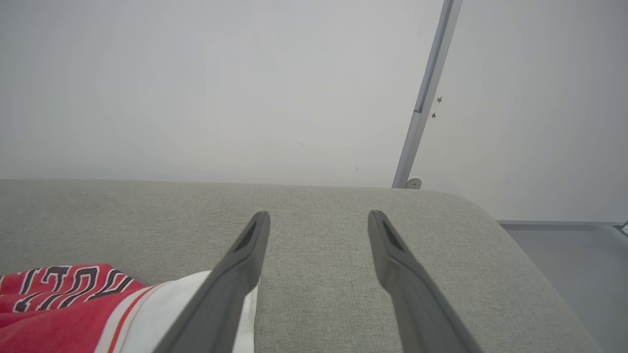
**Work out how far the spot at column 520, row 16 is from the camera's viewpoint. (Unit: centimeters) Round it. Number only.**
50

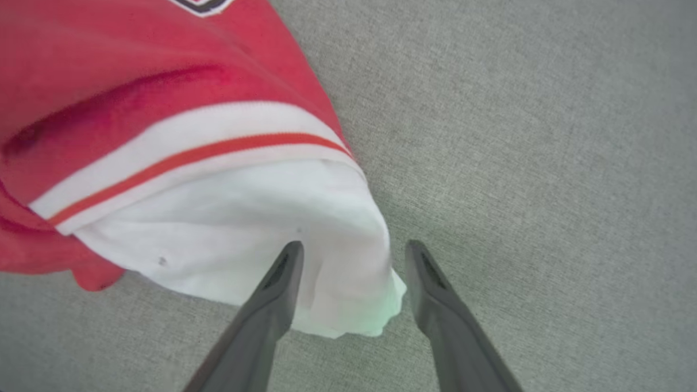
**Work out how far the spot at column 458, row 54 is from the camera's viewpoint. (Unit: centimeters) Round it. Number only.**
16

